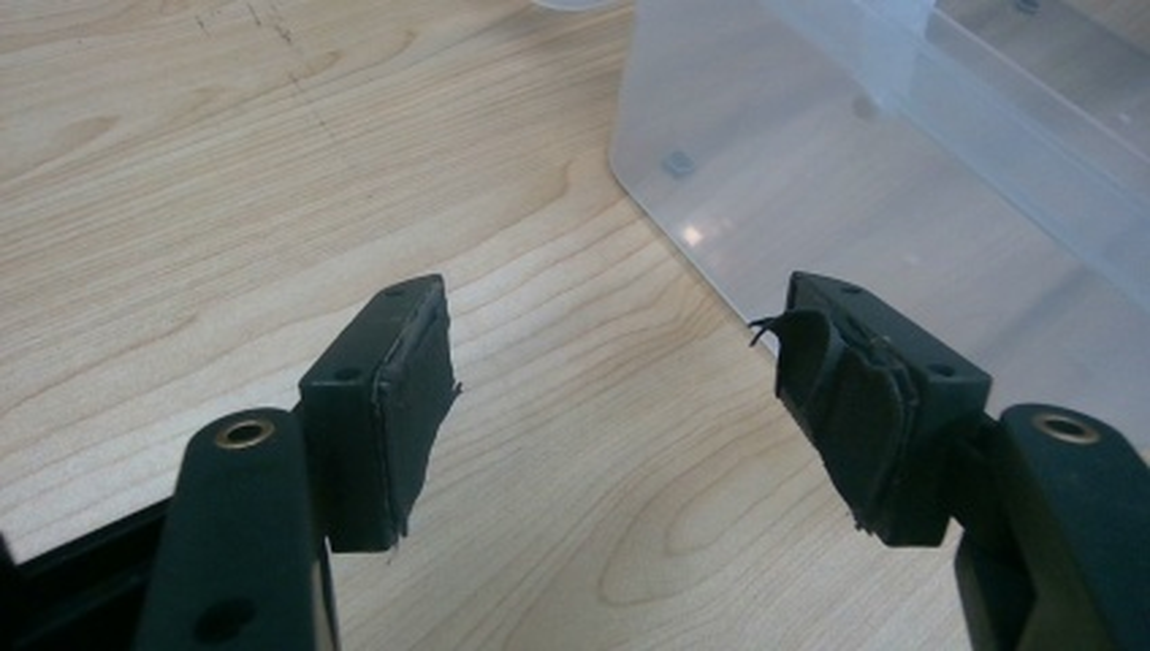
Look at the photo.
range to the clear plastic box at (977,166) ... 106 millimeters
